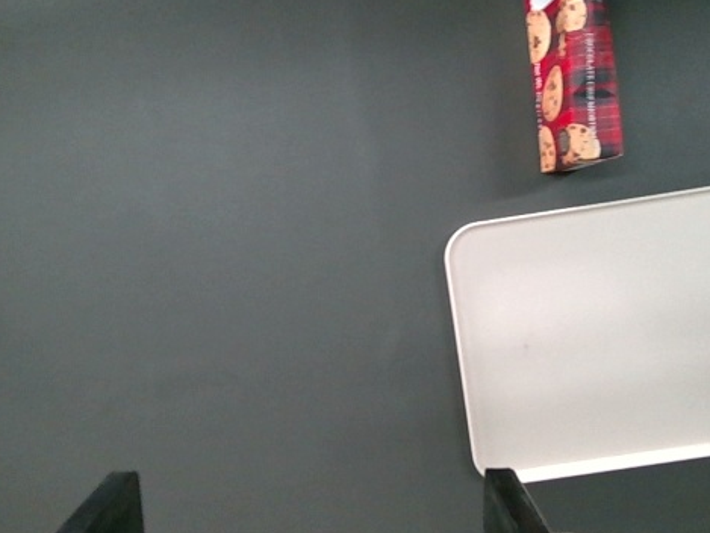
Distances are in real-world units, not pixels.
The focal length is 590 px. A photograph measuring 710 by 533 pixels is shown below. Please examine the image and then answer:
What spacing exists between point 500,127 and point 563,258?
0.459 feet

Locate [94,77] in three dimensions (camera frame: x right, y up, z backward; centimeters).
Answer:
(-25.2, 18.2, -56.9)

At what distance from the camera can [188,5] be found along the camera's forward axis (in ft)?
1.85

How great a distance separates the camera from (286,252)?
577 mm

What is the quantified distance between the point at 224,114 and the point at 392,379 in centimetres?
30.7

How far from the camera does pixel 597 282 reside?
0.57 metres

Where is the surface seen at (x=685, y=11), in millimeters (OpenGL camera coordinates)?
(308, 238, -554)

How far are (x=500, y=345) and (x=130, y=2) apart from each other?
487 mm

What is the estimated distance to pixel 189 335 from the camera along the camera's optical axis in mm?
585

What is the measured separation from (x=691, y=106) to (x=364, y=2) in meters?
0.33

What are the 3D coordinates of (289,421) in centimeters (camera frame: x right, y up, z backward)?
(-6.6, -15.7, -58.8)

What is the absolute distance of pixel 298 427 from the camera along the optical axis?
58.9 cm

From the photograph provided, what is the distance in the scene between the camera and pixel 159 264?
0.58 metres

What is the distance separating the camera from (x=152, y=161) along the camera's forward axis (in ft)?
1.88

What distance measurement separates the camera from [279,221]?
57.5 centimetres

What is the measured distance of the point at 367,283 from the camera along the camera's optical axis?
0.58m

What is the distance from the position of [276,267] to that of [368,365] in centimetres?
13.4

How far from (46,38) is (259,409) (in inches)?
16.42
